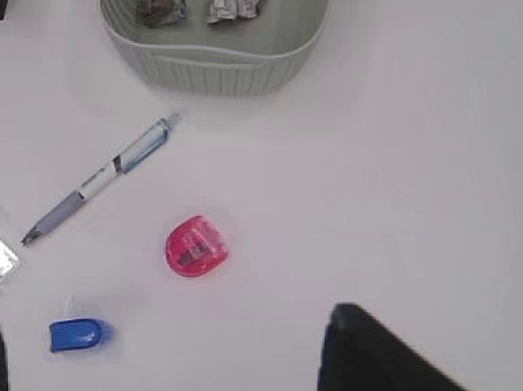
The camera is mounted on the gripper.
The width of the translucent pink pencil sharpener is 4.0 centimetres.
